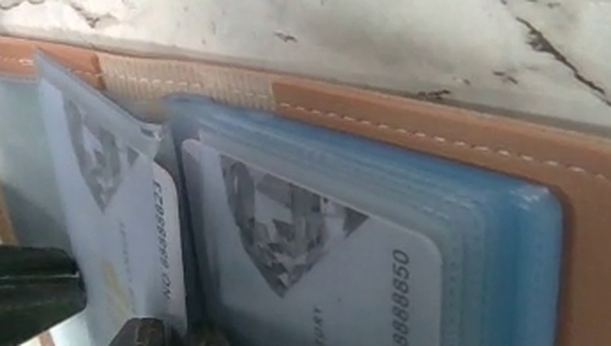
How far is the spot at column 129, row 253 located from the spot at column 398, row 306?
a. 0.067 meters
b. 0.144 meters
=> a. 0.067 meters
For this image, determine the depth of the spot at column 329, row 228.
a. 0.205 meters
b. 0.060 meters
c. 0.111 meters
d. 0.378 meters
=> c. 0.111 meters
Which has the larger distance to the camera, the spot at column 173, row 255 or the spot at column 398, row 306?
a. the spot at column 173, row 255
b. the spot at column 398, row 306
=> a. the spot at column 173, row 255
Is the separation between the spot at column 129, row 253 and the camera under 0.091 meters?
a. No
b. Yes
=> a. No
Which is farther from the spot the photo was taken from, the spot at column 218, row 239 or the spot at column 553, row 228?
a. the spot at column 218, row 239
b. the spot at column 553, row 228
=> a. the spot at column 218, row 239
